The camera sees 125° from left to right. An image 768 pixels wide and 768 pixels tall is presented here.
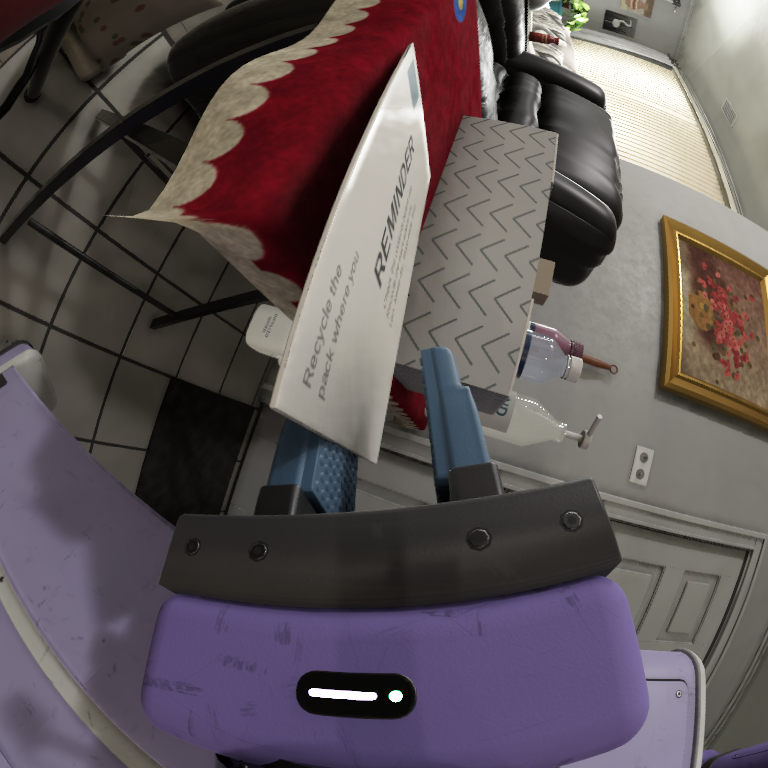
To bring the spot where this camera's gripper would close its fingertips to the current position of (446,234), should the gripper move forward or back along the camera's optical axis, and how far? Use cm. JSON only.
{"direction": "forward", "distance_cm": 9.4}

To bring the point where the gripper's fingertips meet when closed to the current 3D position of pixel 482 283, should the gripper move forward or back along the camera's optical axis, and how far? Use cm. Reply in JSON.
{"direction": "forward", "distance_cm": 8.2}

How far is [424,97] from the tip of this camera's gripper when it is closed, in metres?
0.17

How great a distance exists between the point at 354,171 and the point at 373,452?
0.354ft

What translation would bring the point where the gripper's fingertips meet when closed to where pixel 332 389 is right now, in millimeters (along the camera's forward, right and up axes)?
(-39, -15, 3)

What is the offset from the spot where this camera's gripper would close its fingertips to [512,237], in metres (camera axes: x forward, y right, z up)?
(0.083, 0.086, 0.104)

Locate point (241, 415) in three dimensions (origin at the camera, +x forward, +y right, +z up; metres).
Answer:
(1.158, -0.497, -0.110)

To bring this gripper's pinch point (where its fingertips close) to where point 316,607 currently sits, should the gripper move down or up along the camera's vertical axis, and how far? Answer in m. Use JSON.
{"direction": "down", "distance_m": 0.037}

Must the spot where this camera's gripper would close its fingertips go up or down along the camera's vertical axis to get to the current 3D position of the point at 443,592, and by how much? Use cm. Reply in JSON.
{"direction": "down", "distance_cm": 3.0}

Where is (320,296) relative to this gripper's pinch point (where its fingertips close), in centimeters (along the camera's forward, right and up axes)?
(-5.4, -1.5, 2.4)

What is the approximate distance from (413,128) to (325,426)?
153 millimetres

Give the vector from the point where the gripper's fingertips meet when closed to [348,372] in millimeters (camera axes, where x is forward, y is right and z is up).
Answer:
(-28, -12, 8)

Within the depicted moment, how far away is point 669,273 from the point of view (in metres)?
1.01

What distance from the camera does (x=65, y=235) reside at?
42.4 cm

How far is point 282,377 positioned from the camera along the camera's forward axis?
0.07 metres

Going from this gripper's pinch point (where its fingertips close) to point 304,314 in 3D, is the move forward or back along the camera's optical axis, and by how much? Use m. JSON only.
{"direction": "back", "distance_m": 0.061}

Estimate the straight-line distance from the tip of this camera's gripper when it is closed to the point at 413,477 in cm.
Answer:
101.2

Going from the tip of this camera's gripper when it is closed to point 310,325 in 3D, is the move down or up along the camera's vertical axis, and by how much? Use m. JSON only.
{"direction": "up", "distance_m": 0.017}

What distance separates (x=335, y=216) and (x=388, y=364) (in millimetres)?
85

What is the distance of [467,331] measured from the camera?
0.21m
